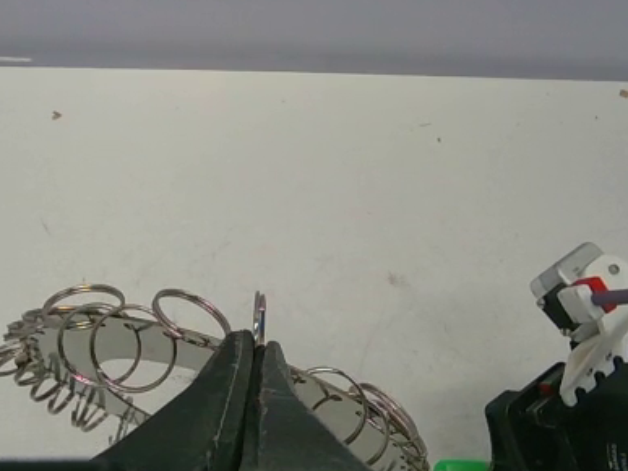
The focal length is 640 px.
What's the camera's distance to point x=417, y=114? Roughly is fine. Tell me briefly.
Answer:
Looks like 69 cm.
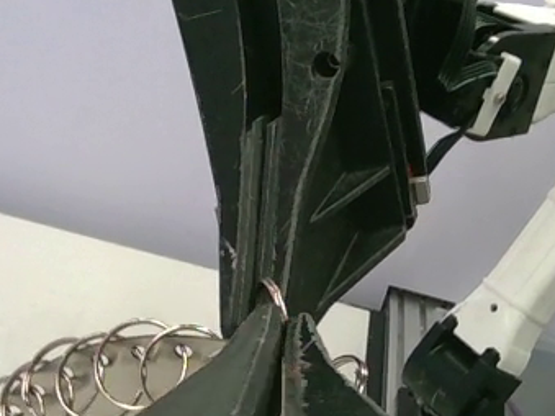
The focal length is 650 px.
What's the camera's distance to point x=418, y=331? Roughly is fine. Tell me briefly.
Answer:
Looks like 80 cm.
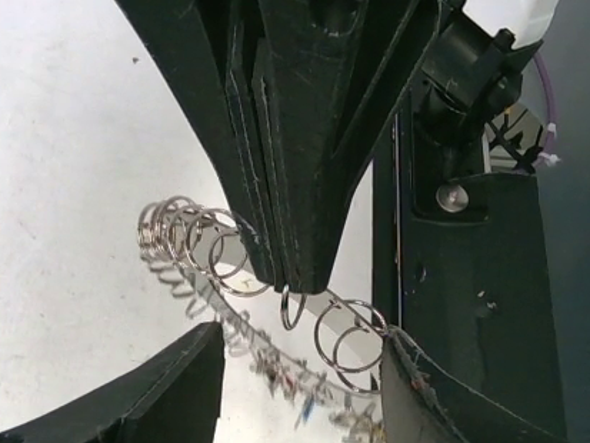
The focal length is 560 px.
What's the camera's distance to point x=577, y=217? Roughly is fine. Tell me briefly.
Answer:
Looks like 52 cm.
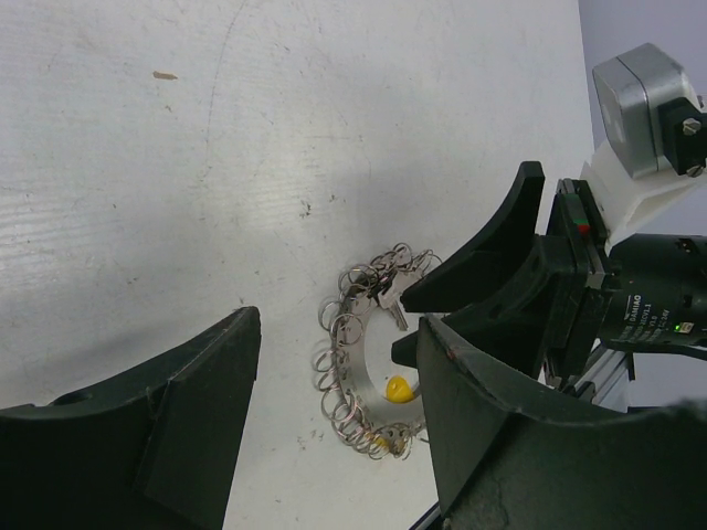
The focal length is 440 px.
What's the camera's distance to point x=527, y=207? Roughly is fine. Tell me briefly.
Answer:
Looks like 24 cm.
